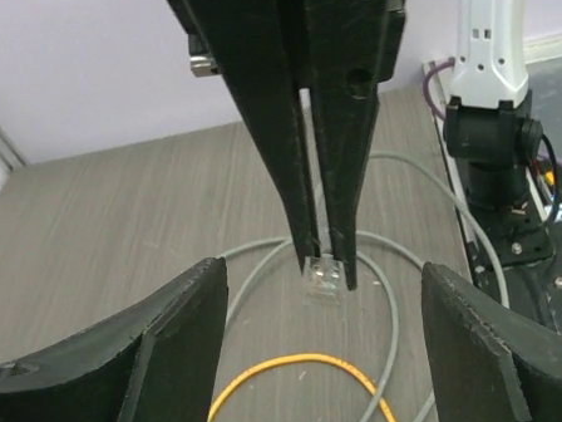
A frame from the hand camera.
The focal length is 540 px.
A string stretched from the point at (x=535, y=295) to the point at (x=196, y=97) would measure 59.4cm.
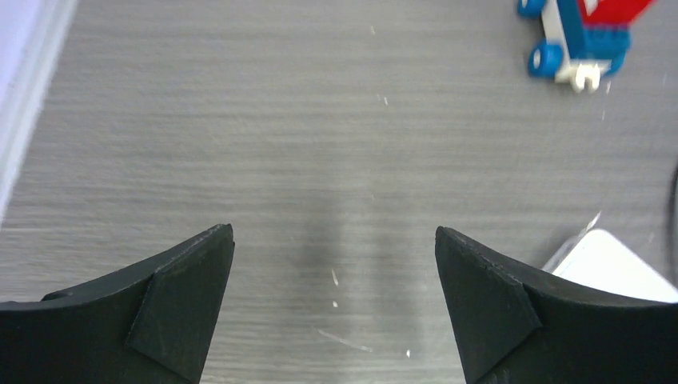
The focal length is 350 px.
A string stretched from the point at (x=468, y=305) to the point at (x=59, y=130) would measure 32.1cm.
